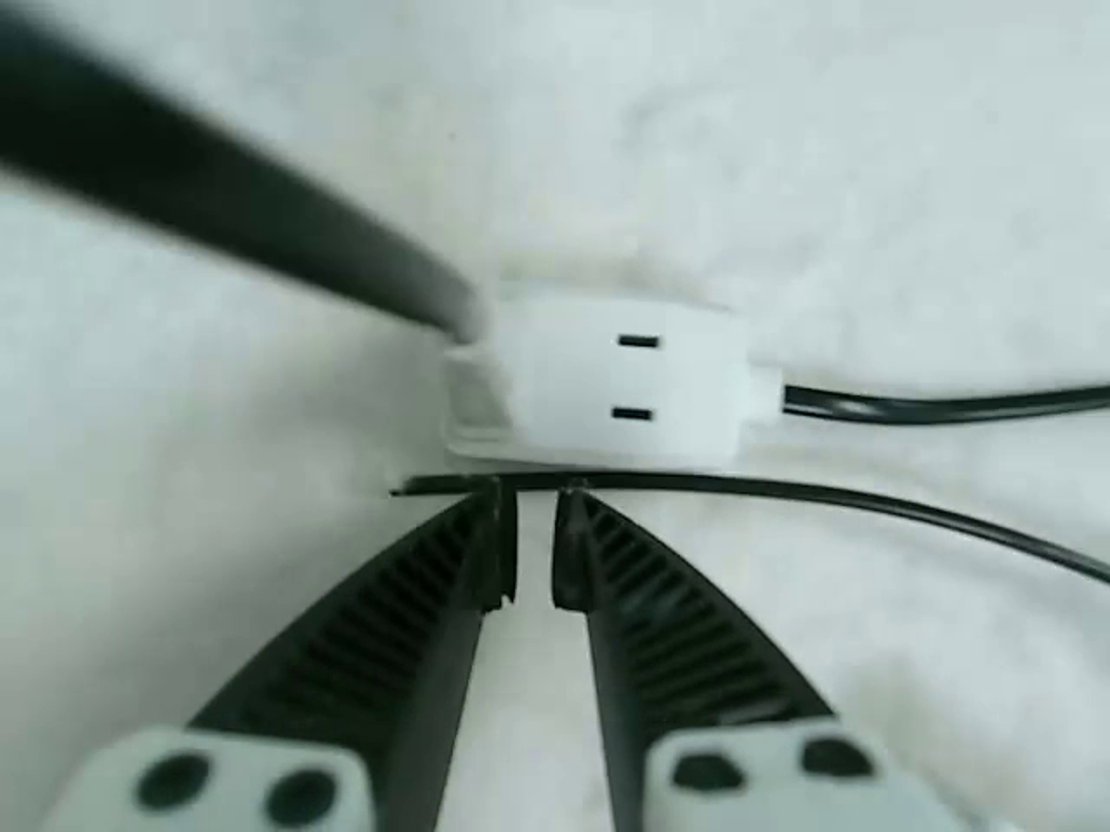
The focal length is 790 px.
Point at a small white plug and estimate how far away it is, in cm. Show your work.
Location: (580, 377)
Edge pixels: (447, 367), (780, 396)
Apparent size = √((780 − 447)² + (396 − 367)²) = 334 px
Actual size ≈ 6.6 cm
Depth = focal length × actual size ÷ apparent size = 790 × 6.6 ÷ 334 = 15.6 cm
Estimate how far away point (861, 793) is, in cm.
7.3
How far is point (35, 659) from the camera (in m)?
0.15
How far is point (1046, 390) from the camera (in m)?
0.15
